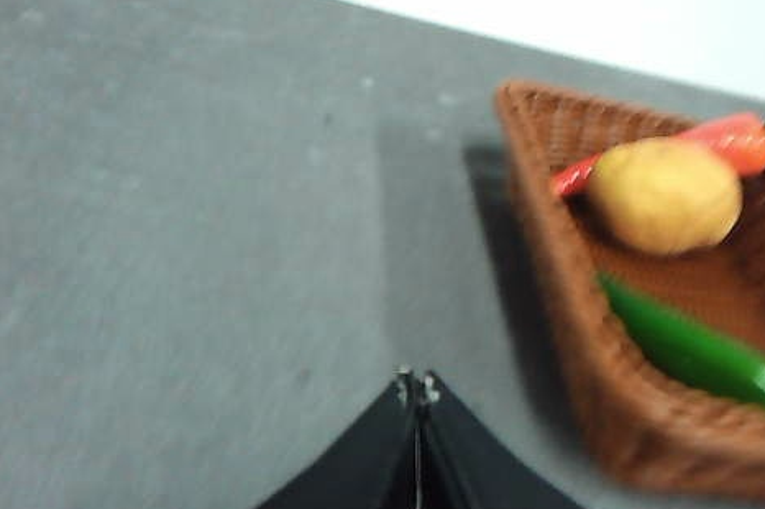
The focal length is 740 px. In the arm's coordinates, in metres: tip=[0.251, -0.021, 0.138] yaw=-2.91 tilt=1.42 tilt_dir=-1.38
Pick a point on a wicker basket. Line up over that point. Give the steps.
Wicker basket: at (652, 432)
Spot straight below the gripper: below the picture
Offset right in the picture ≈ 0.101 m
Offset up in the picture ≈ 0.087 m
Picture right, in the arm's axes = (cos(yaw), sin(yaw)) = (cos(-2.91), sin(-2.91)) = (-0.973, -0.230)
Picture up, in the arm's axes = (-sin(yaw), cos(yaw)) = (0.230, -0.973)
Move = offset right × picture right + offset up × picture up = 0.101 × (-0.973, -0.230) + 0.087 × (0.230, -0.973) = (-0.078, -0.108) m
New position = tip + move = (0.251, -0.021) + (-0.078, -0.108) = (0.173, -0.129) m
Distance to move = √((-0.078)² + (-0.108)²) = 0.133 m
Lined up before the move (within 0.02 m)? 0.133 ≥ 0.02, so no
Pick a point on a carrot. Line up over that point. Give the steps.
Carrot: at (734, 145)
Spot straight below the gripper: below the picture
Offset right in the picture ≈ 0.211 m
Offset up in the picture ≈ 0.332 m
Picture right, in the arm's axes = (cos(yaw), sin(yaw)) = (cos(-2.91), sin(-2.91)) = (-0.973, -0.230)
Picture up, in the arm's axes = (-sin(yaw), cos(yaw)) = (0.230, -0.973)
Move = offset right × picture right + offset up × picture up = 0.211 × (-0.973, -0.230) + 0.332 × (0.230, -0.973) = (-0.129, -0.372) m
New position = tip + move = (0.251, -0.021) + (-0.129, -0.372) = (0.122, -0.393) m
Distance to move = √((-0.129)² + (-0.372)²) = 0.394 m
Lined up before the move (within 0.02 m)? 0.394 ≥ 0.02, so no
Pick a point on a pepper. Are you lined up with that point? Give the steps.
Pepper: at (734, 362)
Spot straight below the gripper: below the picture
Offset right in the picture ≈ 0.160 m
Offset up in the picture ≈ 0.153 m
Picture right, in the arm's axes = (cos(yaw), sin(yaw)) = (cos(-2.91), sin(-2.91)) = (-0.973, -0.230)
Picture up, in the arm's axes = (-sin(yaw), cos(yaw)) = (0.230, -0.973)
Move = offset right × picture right + offset up × picture up = 0.160 × (-0.973, -0.230) + 0.153 × (0.230, -0.973) = (-0.120, -0.186) m
New position = tip + move = (0.251, -0.021) + (-0.120, -0.186) = (0.131, -0.207) m
Distance to move = √((-0.120)² + (-0.186)²) = 0.221 m
Lined up (within 0.02 m)? 0.221 ≥ 0.02, so no
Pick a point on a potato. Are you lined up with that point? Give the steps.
Potato: at (667, 194)
Spot straight below the gripper: below the picture
Offset right in the picture ≈ 0.155 m
Offset up in the picture ≈ 0.268 m
Picture right, in the arm's axes = (cos(yaw), sin(yaw)) = (cos(-2.91), sin(-2.91)) = (-0.973, -0.230)
Picture up, in the arm's axes = (-sin(yaw), cos(yaw)) = (0.230, -0.973)
Move = offset right × picture right + offset up × picture up = 0.155 × (-0.973, -0.230) + 0.268 × (0.230, -0.973) = (-0.089, -0.296) m
New position = tip + move = (0.251, -0.021) + (-0.089, -0.296) = (0.162, -0.317) m
Distance to move = √((-0.089)² + (-0.296)²) = 0.309 m
Lined up (within 0.02 m)? 0.309 ≥ 0.02, so no
